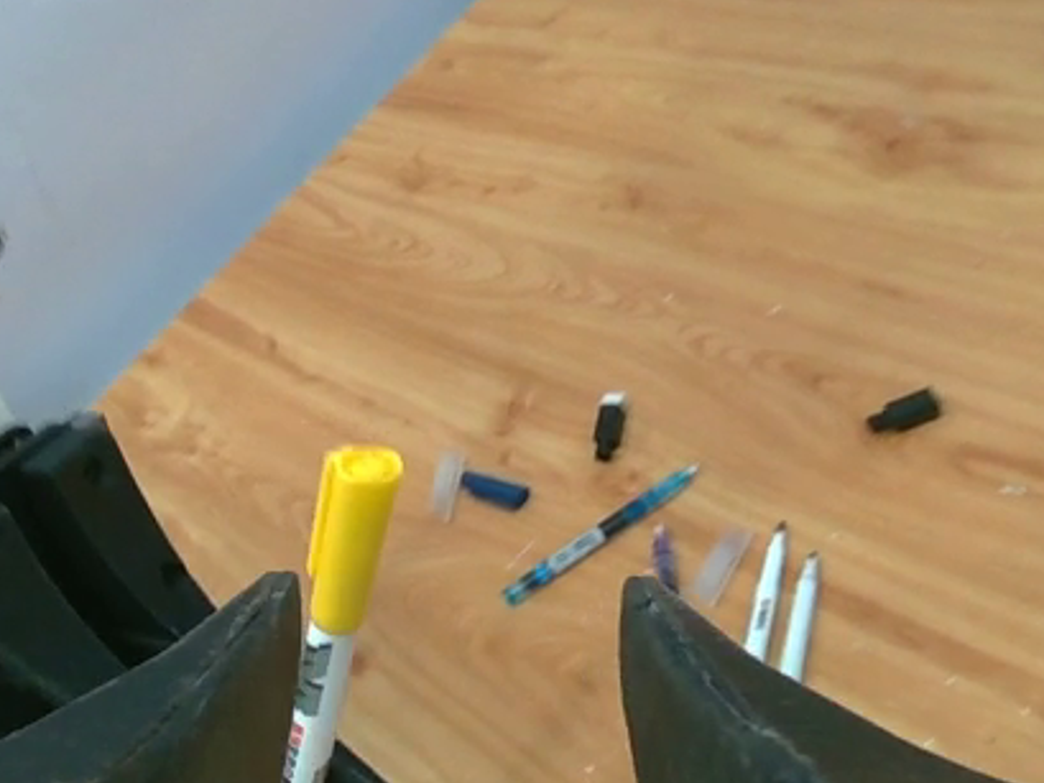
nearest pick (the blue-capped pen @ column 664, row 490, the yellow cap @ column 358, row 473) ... The yellow cap.
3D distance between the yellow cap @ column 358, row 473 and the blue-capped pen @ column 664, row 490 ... 36.0 cm.
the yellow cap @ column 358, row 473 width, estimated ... 1.3 cm.
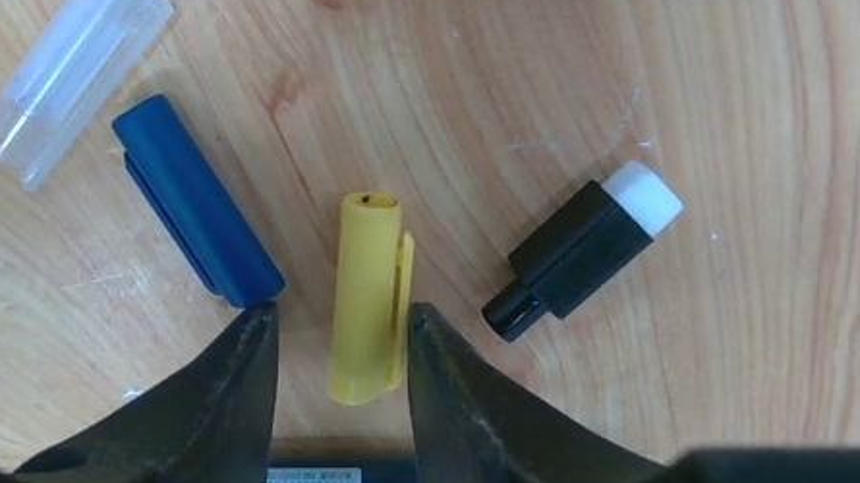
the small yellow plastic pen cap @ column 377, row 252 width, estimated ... 1.5 cm.
